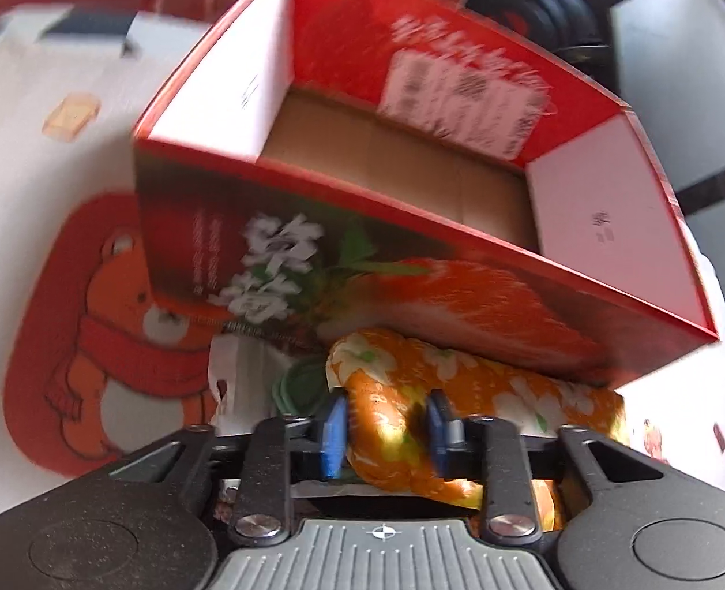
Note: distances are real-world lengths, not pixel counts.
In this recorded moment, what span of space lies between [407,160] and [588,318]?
21.0 cm

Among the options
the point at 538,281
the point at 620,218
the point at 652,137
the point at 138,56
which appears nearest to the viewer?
the point at 538,281

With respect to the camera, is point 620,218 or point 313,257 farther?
point 620,218

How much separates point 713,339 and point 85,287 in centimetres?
36.6

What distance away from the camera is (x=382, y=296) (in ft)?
0.59

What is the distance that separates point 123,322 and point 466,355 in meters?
0.19

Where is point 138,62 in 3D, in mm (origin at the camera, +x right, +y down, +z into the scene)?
(-203, -207, 307)

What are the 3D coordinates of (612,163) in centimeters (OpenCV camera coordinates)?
(20.1, -10.7, 29.6)

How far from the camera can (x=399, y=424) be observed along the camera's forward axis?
0.470ft

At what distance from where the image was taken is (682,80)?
2.615 feet

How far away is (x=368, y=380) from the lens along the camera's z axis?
0.505 feet

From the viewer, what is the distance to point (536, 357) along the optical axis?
0.22 m

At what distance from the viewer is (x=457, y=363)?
0.674 ft

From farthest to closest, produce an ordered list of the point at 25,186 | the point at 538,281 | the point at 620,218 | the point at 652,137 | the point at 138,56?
the point at 652,137 > the point at 138,56 > the point at 620,218 > the point at 25,186 > the point at 538,281

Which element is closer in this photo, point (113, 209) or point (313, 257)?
point (313, 257)

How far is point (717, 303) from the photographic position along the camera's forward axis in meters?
0.45

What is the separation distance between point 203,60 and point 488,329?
176 mm

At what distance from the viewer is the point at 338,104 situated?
0.34 m

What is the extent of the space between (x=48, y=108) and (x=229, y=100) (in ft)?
0.65

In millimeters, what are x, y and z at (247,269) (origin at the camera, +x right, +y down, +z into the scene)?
(-48, -11, 177)

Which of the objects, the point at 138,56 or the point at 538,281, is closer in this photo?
the point at 538,281

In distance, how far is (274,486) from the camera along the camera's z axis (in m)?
0.07

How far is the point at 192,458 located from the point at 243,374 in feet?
0.42
